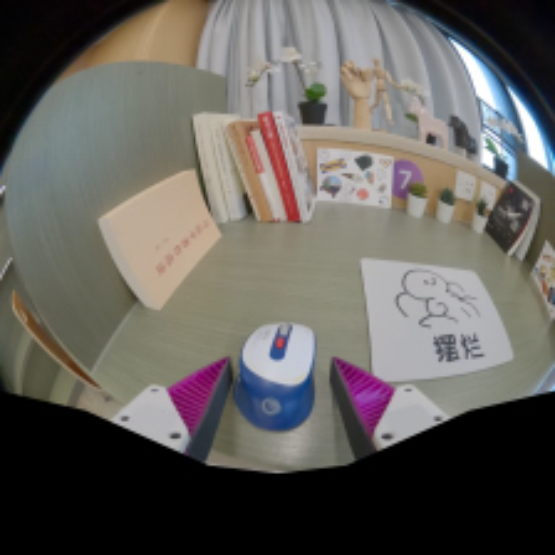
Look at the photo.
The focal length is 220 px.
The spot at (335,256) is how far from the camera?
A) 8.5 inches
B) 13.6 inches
B) 13.6 inches
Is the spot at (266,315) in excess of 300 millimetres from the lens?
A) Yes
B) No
B) No
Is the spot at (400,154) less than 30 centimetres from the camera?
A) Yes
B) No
B) No
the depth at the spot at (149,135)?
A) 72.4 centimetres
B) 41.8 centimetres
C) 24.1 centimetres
C) 24.1 centimetres
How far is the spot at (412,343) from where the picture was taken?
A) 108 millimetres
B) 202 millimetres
B) 202 millimetres
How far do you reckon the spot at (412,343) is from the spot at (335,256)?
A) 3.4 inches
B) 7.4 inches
B) 7.4 inches
